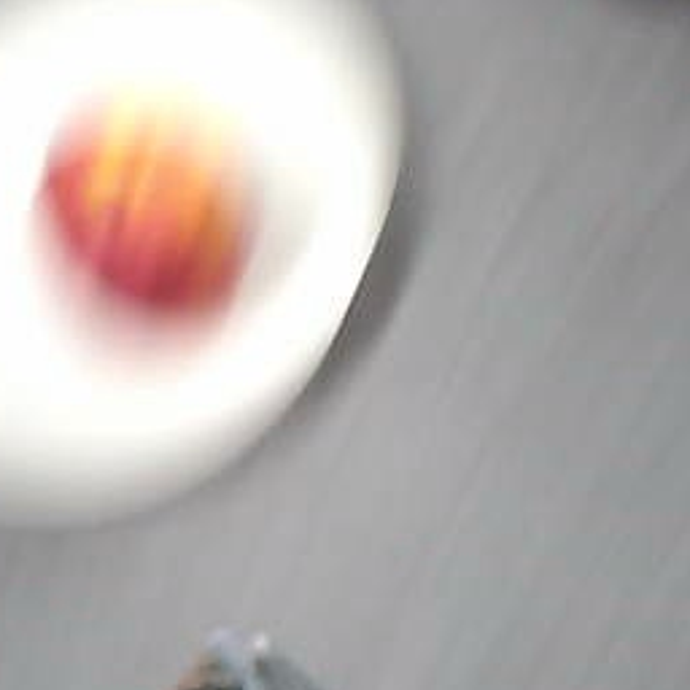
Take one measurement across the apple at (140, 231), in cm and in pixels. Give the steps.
Real size ≈ 6.4 cm
Edges: (123, 302), (169, 118)
Size in the image = √((169 - 123)² + (302 - 118)²) = 190 px
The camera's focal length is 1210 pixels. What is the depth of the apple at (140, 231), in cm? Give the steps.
Depth = focal length × real size / size in the image = 1210 × 6.4 / 190 = 40.8 cm
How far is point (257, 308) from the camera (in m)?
0.450
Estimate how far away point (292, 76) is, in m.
0.480
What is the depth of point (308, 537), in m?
0.408
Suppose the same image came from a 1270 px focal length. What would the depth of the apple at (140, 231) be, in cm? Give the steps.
Depth = focal length × real size / size in the image = 1270 × 6.4 / 190 = 42.8 cm
